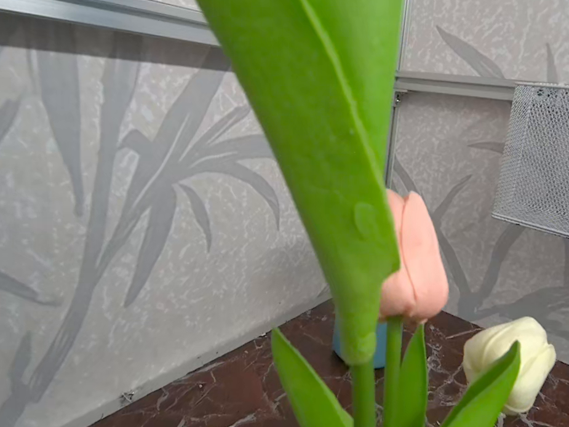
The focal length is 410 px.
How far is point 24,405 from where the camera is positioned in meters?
0.475

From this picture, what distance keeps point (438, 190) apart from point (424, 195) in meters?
0.031

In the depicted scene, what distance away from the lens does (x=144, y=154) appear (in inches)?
19.85

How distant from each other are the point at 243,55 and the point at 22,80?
0.419 meters

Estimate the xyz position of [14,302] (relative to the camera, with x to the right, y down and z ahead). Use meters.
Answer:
(-0.248, 0.080, 0.451)

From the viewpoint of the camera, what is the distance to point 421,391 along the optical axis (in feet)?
0.486

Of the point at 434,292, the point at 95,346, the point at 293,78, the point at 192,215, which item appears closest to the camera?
the point at 293,78

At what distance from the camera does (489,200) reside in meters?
0.665

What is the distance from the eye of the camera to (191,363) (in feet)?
1.962

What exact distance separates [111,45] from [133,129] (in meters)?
0.079

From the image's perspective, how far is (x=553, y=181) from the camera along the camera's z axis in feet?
1.853

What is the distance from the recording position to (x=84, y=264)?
0.487m

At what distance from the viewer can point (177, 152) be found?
0.530 meters

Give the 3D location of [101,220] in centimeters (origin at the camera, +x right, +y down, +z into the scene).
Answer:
(-18.6, 0.8, 48.8)

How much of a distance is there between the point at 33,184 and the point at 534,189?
0.607 meters

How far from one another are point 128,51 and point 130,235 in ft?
0.603

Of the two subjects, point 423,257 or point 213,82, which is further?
point 213,82

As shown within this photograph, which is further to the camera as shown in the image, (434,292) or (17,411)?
(17,411)

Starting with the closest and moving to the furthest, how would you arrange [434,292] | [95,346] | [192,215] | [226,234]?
[434,292] → [95,346] → [192,215] → [226,234]

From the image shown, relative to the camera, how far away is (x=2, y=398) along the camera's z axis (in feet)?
1.510

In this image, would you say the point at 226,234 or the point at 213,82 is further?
the point at 226,234

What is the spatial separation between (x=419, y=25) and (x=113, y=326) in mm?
641

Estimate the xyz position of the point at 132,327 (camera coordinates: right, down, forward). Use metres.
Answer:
(-0.173, 0.129, 0.538)
